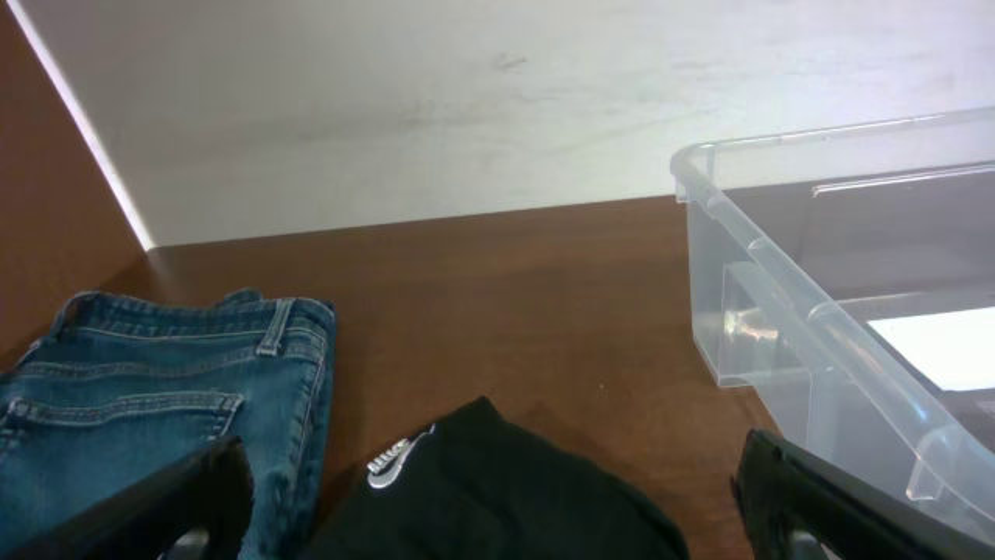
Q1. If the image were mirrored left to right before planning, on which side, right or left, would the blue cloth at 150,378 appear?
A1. Right.

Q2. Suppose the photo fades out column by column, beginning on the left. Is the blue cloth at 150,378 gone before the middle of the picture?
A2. Yes.

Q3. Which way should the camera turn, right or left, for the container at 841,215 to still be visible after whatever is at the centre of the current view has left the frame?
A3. Right.

